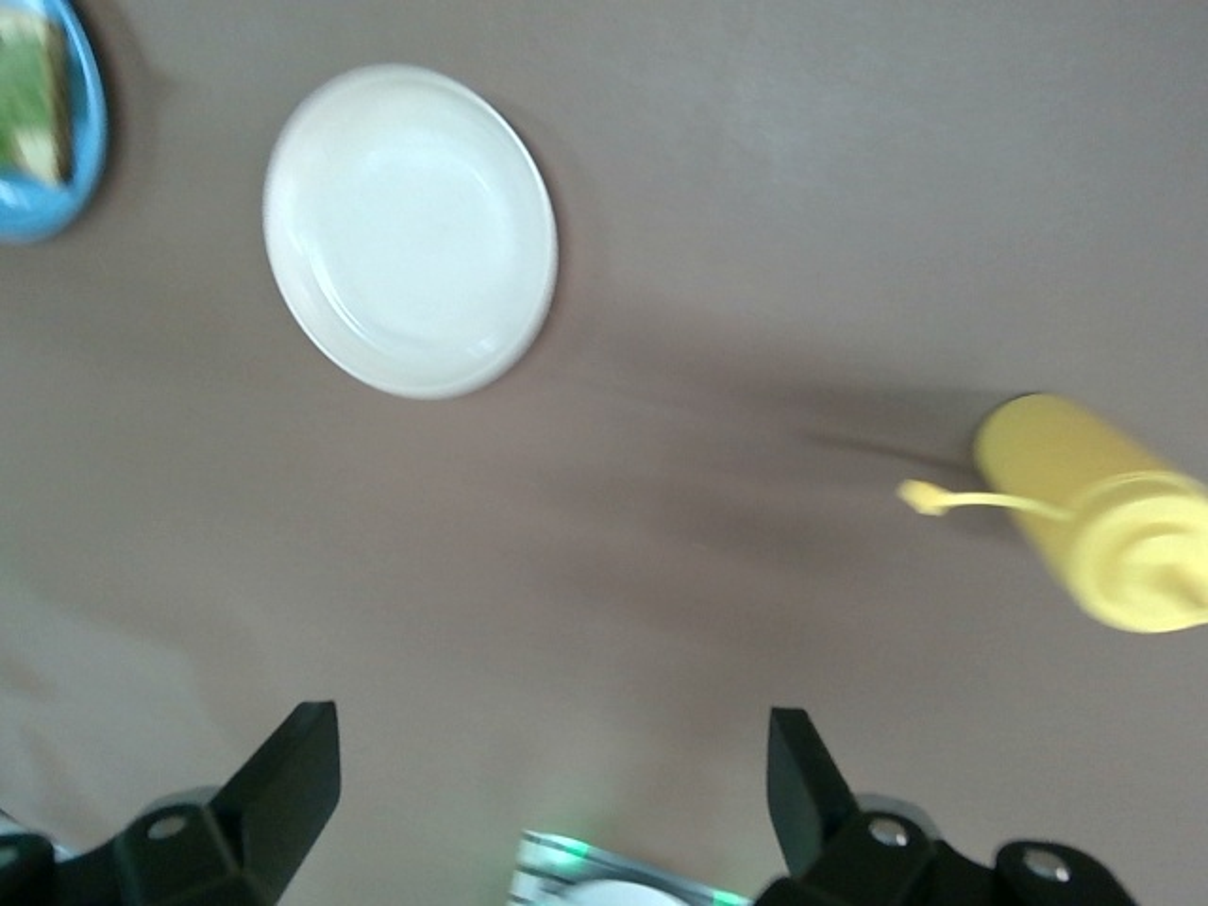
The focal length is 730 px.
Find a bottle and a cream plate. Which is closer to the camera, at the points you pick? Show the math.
Bottle: at (1103, 520), depth ≈ 28.8 cm
Cream plate: at (414, 229), depth ≈ 48.0 cm
Depths: 28.8 < 48.0
Answer: bottle
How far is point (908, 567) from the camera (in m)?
0.483
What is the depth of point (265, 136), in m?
0.487
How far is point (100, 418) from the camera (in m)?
0.595
